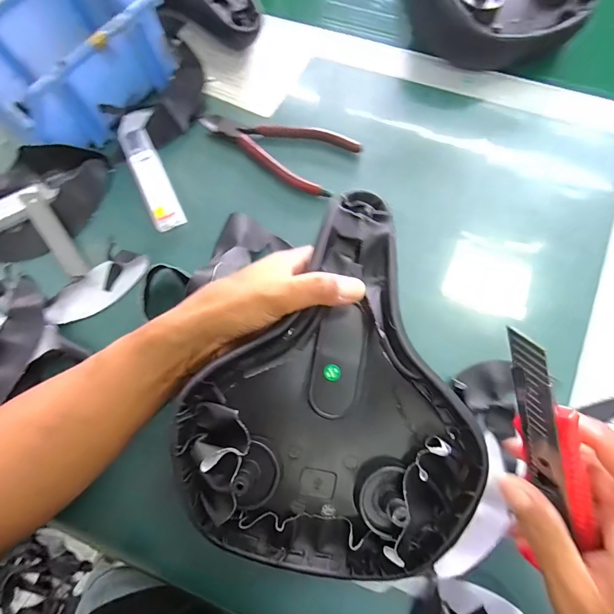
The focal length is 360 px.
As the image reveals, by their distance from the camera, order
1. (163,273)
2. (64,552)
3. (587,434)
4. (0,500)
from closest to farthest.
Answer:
(587,434) < (0,500) < (163,273) < (64,552)

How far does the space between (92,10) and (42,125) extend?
0.597 feet

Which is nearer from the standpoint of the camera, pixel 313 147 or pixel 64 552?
pixel 313 147

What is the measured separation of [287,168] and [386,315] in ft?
0.65

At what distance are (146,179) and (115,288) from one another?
4.22 inches

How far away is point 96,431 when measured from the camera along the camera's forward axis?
225 millimetres

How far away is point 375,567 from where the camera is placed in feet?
0.73

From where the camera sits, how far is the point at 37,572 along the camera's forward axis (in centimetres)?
56.5

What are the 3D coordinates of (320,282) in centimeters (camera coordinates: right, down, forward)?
(0.8, -1.5, 21.9)

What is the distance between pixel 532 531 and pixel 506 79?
0.42 metres

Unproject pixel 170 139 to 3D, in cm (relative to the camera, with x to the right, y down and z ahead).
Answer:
(-13.7, -16.7, 36.4)

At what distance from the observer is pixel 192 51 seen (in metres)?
0.41

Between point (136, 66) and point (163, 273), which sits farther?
point (136, 66)

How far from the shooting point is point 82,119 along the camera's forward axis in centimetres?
34.6

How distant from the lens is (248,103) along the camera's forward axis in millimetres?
380

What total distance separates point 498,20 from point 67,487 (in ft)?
1.75

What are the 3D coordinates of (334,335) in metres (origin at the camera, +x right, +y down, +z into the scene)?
(0.018, 0.019, 0.242)

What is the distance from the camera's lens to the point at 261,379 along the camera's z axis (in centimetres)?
23.1

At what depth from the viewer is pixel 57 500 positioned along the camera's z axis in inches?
9.00

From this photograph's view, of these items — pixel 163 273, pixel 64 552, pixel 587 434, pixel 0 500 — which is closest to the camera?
pixel 587 434

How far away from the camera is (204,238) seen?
33.4 cm

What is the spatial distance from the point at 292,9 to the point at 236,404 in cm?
97.4
